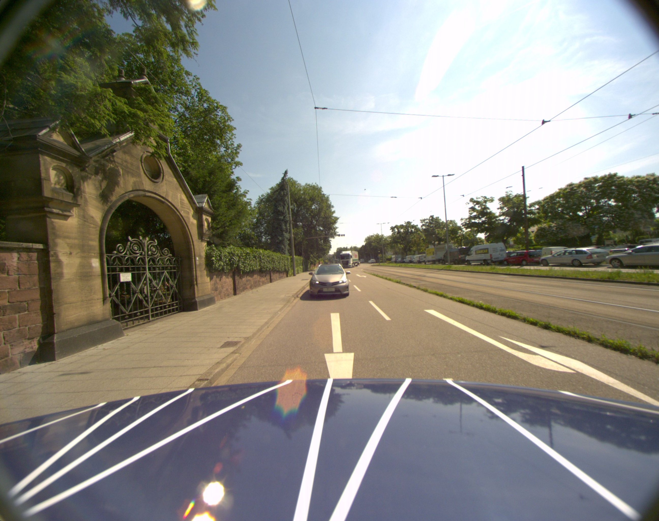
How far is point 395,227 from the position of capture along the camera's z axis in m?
69.3

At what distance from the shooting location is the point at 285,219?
1257 inches

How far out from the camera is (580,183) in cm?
4217

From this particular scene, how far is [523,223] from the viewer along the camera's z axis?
27587 millimetres

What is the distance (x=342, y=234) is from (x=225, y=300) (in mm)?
28937

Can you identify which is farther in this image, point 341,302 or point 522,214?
point 522,214

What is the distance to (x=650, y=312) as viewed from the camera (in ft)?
18.7

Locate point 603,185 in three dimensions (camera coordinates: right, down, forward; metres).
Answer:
(45.54, -12.96, 38.64)

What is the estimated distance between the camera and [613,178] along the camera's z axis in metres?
37.8

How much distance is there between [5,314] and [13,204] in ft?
5.34

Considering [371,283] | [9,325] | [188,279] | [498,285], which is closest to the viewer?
[9,325]

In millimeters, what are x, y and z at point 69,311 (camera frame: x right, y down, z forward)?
(-4709, 870, 4168)

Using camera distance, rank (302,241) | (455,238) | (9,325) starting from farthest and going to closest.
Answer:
(455,238) > (302,241) > (9,325)

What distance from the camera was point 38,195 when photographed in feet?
12.6

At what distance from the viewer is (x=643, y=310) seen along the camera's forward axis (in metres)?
5.85

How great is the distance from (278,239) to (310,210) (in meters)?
12.8

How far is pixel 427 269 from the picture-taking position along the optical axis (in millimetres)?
27301

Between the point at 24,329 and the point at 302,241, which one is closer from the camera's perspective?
the point at 24,329

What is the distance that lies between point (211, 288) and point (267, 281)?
8024 millimetres

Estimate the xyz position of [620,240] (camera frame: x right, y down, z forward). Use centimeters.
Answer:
(5337, -412, 4266)

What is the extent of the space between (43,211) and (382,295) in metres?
10.3

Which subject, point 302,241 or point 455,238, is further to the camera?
point 455,238

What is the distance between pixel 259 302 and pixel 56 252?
6126 mm
